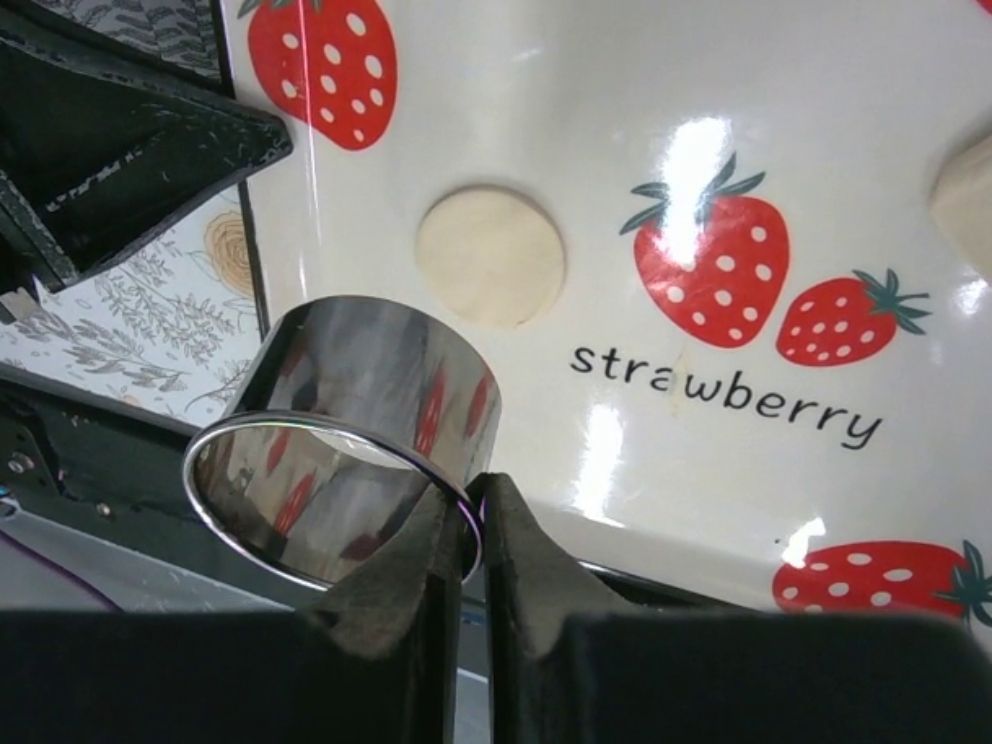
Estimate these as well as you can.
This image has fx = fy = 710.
Query: Edge to edge, how wide is the dough seen at [492, 256]? Round it.
Result: 5cm
Query: How far does the camera sit from the cream strawberry tray? Round it.
Result: 25cm
Query: how far away is the dough seen at [492, 256] from the camera in this shot
Round it.
Result: 24cm
